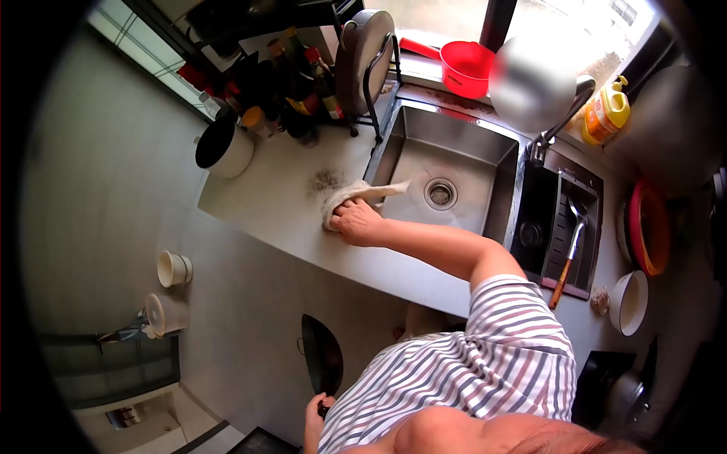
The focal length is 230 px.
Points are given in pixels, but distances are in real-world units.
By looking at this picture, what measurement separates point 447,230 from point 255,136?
648 mm

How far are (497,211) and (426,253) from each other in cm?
37.9

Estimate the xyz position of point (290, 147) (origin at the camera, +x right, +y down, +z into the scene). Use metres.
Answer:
(-0.249, -0.234, 0.623)

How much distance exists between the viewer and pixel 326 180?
0.598 metres

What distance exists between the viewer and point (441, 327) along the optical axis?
1.968 feet

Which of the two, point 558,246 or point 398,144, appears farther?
point 398,144

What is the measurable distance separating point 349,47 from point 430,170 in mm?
519

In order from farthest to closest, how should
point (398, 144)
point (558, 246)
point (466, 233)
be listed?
point (398, 144) > point (558, 246) > point (466, 233)

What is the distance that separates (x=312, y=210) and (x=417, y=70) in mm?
527

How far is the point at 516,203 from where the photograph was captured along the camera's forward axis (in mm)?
524

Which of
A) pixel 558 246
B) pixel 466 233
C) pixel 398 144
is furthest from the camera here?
pixel 398 144

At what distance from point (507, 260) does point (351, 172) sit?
1.406 feet

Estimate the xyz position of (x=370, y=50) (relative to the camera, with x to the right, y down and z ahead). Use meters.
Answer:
(-0.010, -0.368, 0.379)

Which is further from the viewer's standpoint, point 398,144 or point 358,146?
point 398,144

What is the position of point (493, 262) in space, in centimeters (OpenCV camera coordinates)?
(17.6, 5.3, 31.2)

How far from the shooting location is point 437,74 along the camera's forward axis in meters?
0.566

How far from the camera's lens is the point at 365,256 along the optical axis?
0.527 meters

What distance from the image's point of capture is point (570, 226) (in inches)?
22.39

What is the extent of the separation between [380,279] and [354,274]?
0.203ft

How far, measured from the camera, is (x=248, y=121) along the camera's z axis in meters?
0.570

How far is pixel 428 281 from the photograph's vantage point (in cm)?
49.5

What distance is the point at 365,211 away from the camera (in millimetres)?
457
